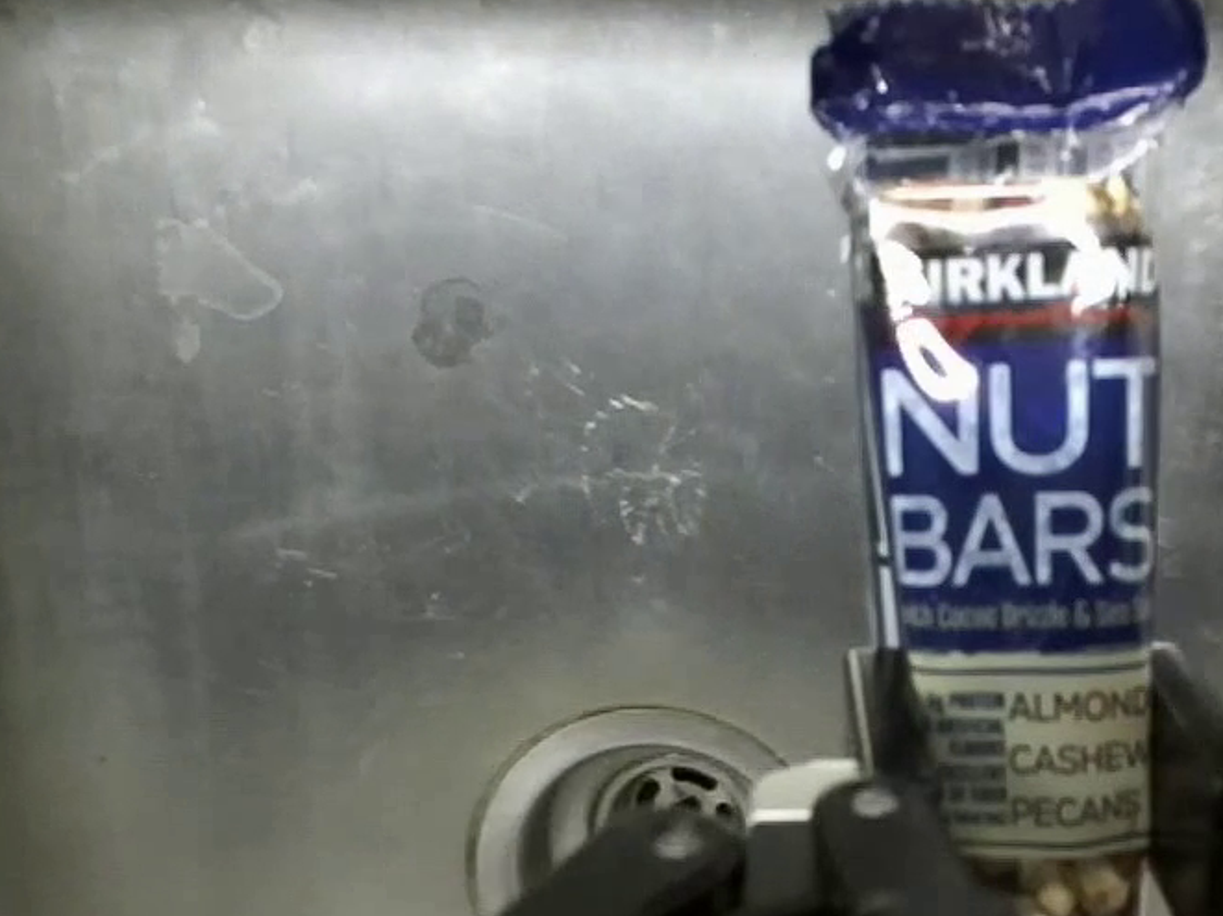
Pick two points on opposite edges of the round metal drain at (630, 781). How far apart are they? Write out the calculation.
Physical size ≈ 9.3 cm
Edges: (472, 838), (752, 738)
Apparent size = sqrt((752 - 472)^2 + (838 - 738)^2) = 297 px
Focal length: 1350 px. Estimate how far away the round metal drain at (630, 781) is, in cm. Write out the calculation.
Distance = focal length * physical size / apparent size = 1350 * 9.3 / 297 = 42.3 cm
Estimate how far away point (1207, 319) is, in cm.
33.9
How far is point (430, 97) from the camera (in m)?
0.343
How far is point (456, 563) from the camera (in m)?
0.380
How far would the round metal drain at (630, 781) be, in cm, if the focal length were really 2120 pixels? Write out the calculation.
Distance = focal length * physical size / apparent size = 2120 * 9.3 / 297 = 66.4 cm
